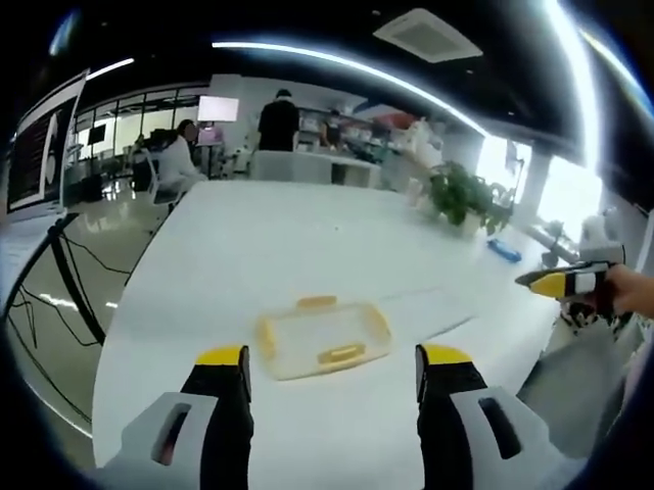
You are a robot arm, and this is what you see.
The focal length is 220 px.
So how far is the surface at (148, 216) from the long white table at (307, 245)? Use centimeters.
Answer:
185.1 cm
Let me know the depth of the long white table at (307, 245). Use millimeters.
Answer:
503 mm
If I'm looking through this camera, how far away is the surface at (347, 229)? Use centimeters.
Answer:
63.7 cm
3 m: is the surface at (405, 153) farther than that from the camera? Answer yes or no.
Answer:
no
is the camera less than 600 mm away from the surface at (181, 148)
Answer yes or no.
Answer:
no
